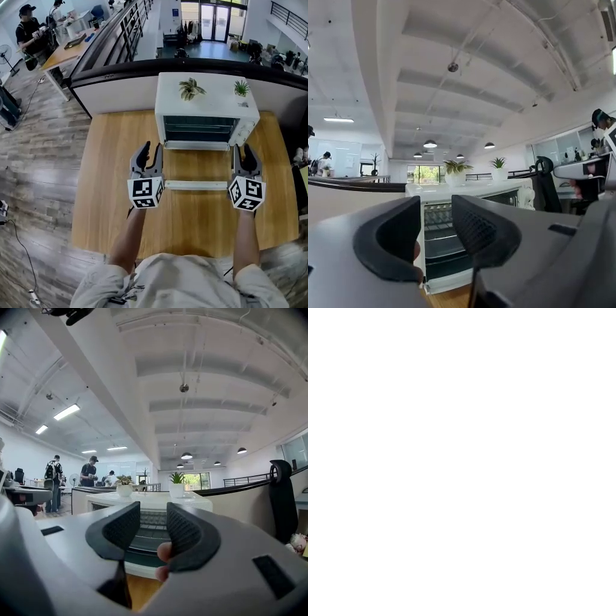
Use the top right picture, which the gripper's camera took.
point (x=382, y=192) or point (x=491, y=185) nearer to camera Between point (x=382, y=192) and point (x=491, y=185), the lens is nearest to point (x=491, y=185).
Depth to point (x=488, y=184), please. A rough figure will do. From where the picture was taken, point (x=488, y=184) is about 0.34 m away.
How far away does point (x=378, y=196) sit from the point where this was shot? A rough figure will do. Measured from the camera, point (x=378, y=196) is 0.36 m away.
